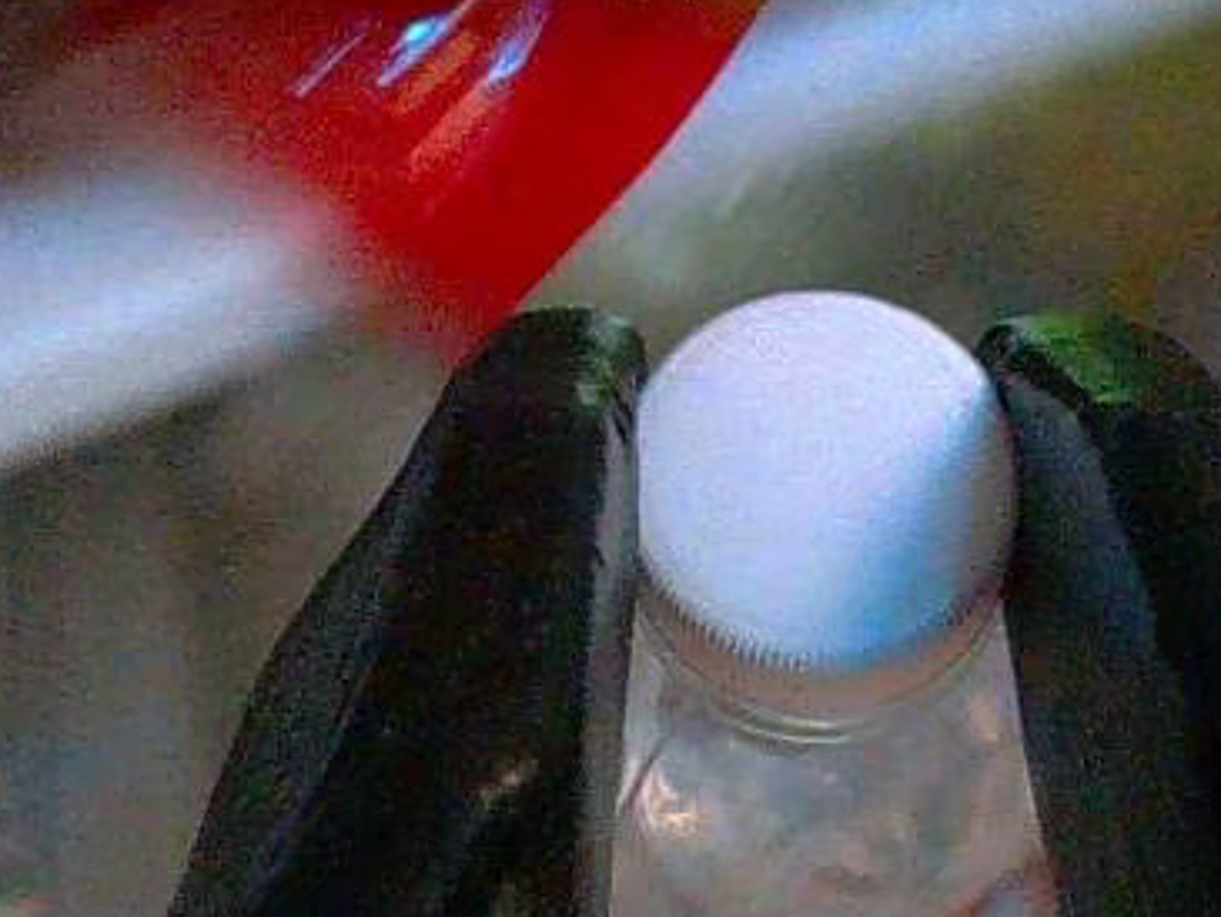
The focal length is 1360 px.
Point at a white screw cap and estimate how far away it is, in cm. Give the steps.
Pixel: (827, 483)
Endpoints: (817, 291), (829, 679)
Size in pixels = √((829 - 817)² + (679 - 291)²) = 388 px
Actual size ≈ 2.6 cm
Depth = focal length × actual size / size in pixels = 1360 × 2.6 / 388 = 9.1 cm
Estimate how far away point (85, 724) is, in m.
0.24
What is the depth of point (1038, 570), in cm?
8.4
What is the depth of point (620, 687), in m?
0.08
